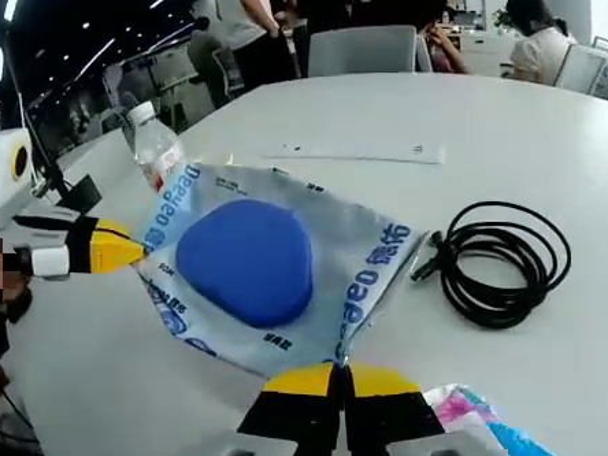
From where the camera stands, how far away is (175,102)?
13.838 feet

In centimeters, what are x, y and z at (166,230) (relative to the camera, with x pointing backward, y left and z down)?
(-22.9, 11.8, 0.2)

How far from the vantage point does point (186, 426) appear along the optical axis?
0.592 ft

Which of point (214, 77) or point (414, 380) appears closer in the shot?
point (414, 380)

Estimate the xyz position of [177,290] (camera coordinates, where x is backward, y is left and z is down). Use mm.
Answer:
(-197, 95, 46)

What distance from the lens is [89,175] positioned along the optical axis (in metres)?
1.59

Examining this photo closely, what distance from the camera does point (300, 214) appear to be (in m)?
0.20

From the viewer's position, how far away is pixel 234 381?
207 mm

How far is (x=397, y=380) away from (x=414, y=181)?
0.999ft

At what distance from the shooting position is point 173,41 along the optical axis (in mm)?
4217

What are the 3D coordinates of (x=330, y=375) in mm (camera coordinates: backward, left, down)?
(-98, -9, 55)

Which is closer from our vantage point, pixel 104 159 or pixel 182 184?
pixel 182 184

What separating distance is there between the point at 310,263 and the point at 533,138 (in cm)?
47.4

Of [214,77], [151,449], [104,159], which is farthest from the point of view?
[214,77]

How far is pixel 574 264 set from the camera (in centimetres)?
19.0

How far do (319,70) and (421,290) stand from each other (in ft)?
3.56

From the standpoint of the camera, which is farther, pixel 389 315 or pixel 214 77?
pixel 214 77

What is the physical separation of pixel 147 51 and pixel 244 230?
6034 mm

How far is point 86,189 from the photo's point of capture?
1591mm

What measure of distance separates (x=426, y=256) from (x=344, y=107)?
48.3 cm

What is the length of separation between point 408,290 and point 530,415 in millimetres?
149

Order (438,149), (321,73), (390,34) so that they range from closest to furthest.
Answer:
(438,149), (390,34), (321,73)

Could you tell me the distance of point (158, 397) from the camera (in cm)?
20.4
